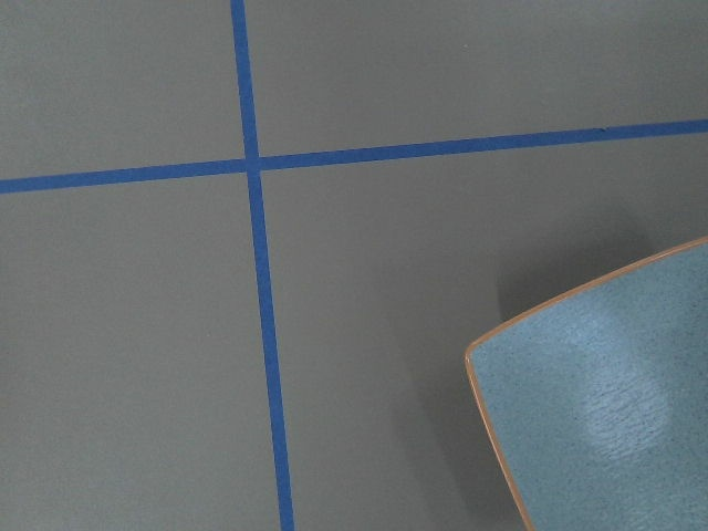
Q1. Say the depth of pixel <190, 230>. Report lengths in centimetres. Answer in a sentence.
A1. Pixel <190, 230> lies at roughly 38.6 cm from the camera.

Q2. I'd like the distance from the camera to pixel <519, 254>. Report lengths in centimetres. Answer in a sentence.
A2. Measured from the camera, pixel <519, 254> is 39.5 cm away.

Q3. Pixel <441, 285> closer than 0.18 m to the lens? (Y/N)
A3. N

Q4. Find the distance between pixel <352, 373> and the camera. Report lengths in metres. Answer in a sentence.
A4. Pixel <352, 373> appears at a camera distance of 0.392 m.

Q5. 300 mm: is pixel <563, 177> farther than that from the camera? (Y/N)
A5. Y

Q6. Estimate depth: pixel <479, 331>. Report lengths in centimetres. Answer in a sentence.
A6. From where the picture was taken, pixel <479, 331> is about 39.4 cm away.

